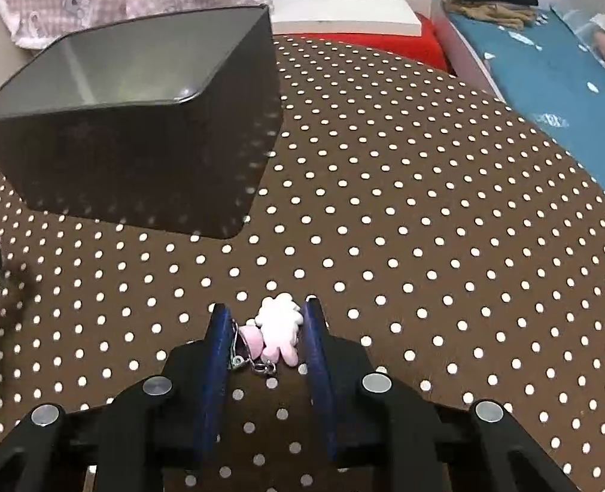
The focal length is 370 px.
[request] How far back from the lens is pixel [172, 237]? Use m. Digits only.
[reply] 0.159
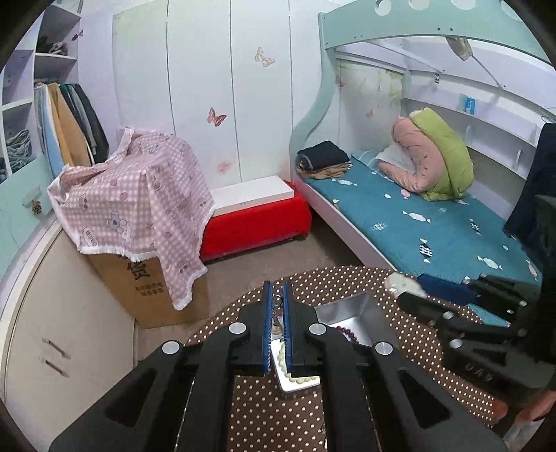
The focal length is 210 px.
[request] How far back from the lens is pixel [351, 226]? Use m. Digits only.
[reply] 1.022
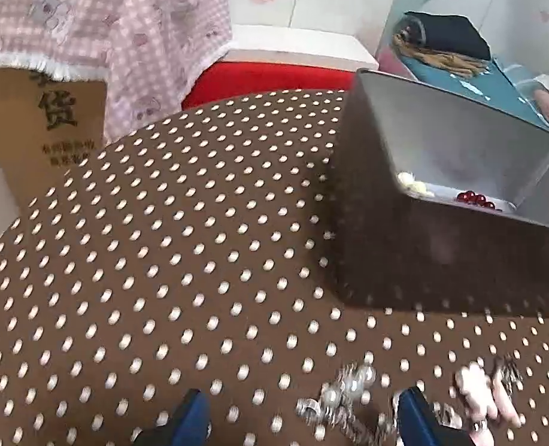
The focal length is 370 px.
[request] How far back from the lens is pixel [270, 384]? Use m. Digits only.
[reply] 0.130
